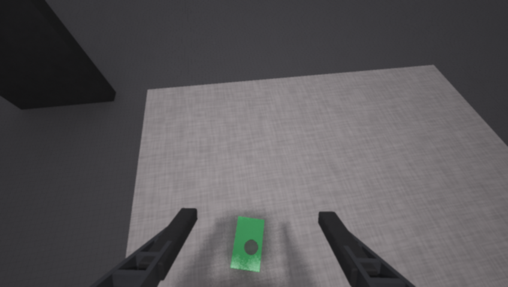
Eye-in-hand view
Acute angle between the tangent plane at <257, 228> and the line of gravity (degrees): 90
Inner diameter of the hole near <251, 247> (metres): 0.02
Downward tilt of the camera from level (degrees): 60
